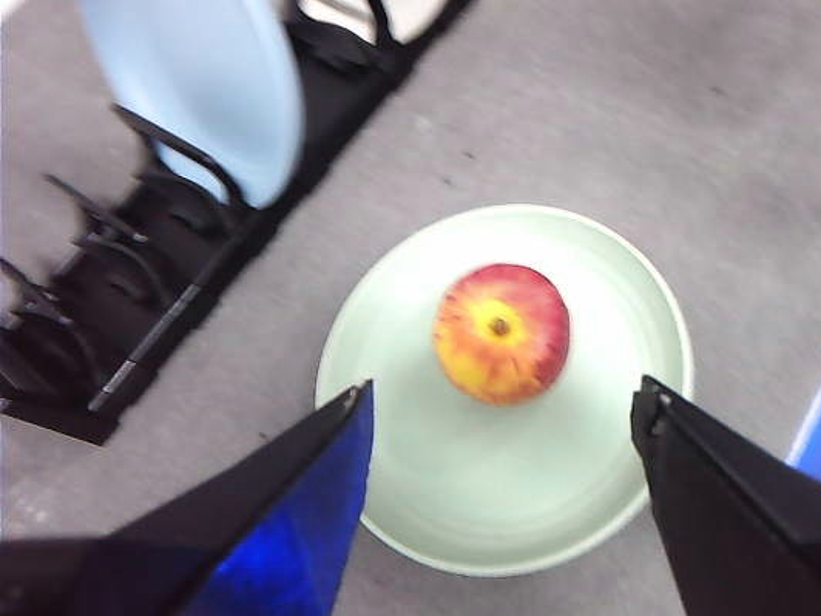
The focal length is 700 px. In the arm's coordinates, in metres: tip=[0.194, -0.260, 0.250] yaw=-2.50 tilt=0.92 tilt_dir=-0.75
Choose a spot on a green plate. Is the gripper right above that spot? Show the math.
Green plate: pixel (482, 490)
Spot straight below the gripper: (627, 573)
Error right in the image ≈ -0.070 m
Error up in the image ≈ 0.041 m
Image right, in the arm's axes = (cos(yaw), sin(yaw)) = (cos(-2.50), sin(-2.50)) = (-0.801, -0.598)
Image up, in the arm's axes = (-sin(yaw), cos(yaw)) = (0.598, -0.801)
Move = error right × image right + error up × image up = -0.070 × (-0.801, -0.598) + 0.041 × (0.598, -0.801) = (0.081, 0.009) m
New position = tip + move = (0.194, -0.260) + (0.081, 0.009) = (0.275, -0.251) m
Distance to move = √(0.081² + 0.009²) = 0.081 m
Lined up (within 0.02 m)? 0.081 ≥ 0.02, so no
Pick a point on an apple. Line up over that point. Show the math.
Apple: pixel (502, 320)
Spot straight below the gripper: (627, 573)
Error right in the image ≈ -0.041 m
Error up in the image ≈ 0.101 m
Image right, in the arm's axes = (cos(yaw), sin(yaw)) = (cos(-2.50), sin(-2.50)) = (-0.801, -0.598)
Image up, in the arm's axes = (-sin(yaw), cos(yaw)) = (0.598, -0.801)
Move = error right × image right + error up × image up = -0.041 × (-0.801, -0.598) + 0.101 × (0.598, -0.801) = (0.093, -0.056) m
New position = tip + move = (0.194, -0.260) + (0.093, -0.056) = (0.287, -0.316) m
Distance to move = √(0.093² + (-0.056)²) = 0.109 m
Lined up before the move (within 0.02 m)? 0.109 ≥ 0.02, so no
